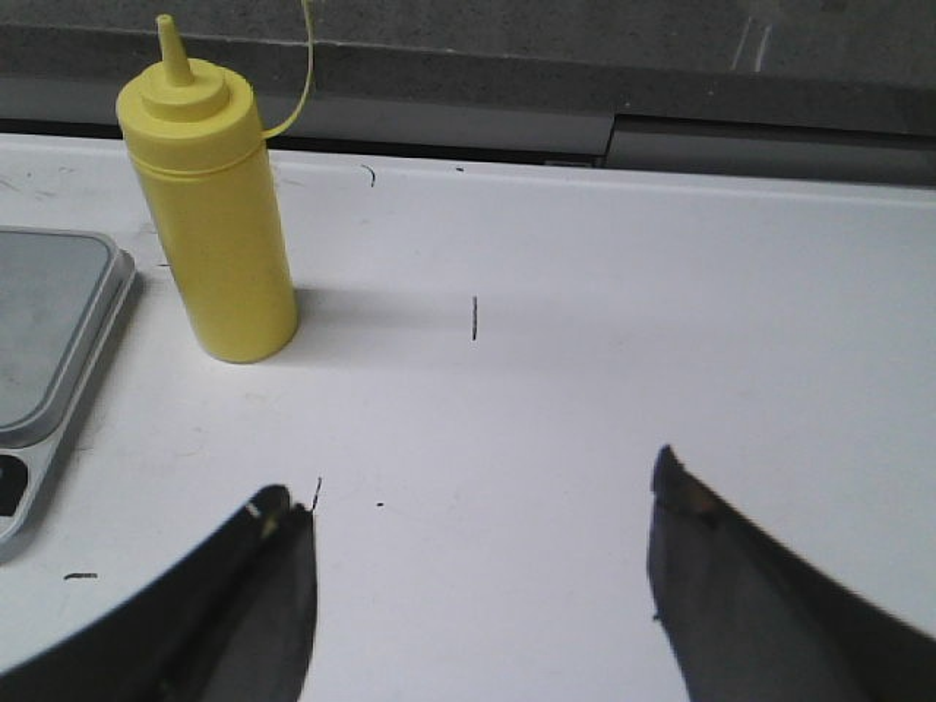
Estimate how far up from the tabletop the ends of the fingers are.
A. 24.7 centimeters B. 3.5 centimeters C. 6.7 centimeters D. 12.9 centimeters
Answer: A
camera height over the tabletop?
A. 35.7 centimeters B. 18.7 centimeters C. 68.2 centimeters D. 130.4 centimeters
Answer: A
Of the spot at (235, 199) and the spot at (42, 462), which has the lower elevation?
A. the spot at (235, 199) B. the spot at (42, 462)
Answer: B
